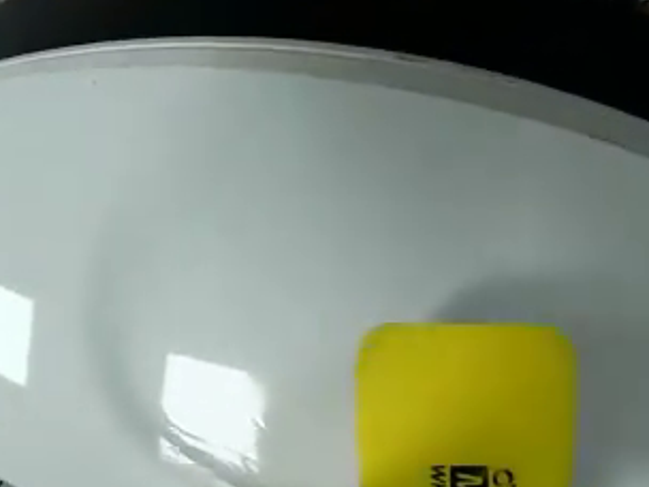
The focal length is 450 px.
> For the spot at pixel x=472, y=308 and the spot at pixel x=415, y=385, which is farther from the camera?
The more distant is the spot at pixel x=472, y=308.
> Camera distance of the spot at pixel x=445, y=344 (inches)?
Around 3.5 inches.
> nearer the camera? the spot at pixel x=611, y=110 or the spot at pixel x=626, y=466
The spot at pixel x=626, y=466.
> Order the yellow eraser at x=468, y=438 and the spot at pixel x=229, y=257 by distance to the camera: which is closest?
The yellow eraser at x=468, y=438 is closer.
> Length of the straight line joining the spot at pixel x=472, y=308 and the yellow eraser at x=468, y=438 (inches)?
Roughly 2.6 inches.
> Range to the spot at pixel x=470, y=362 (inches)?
I'd estimate 3.4 inches.
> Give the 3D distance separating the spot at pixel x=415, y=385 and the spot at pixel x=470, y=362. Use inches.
Around 0.5 inches, point to point.
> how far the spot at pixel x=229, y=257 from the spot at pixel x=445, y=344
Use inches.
approx 4.0 inches
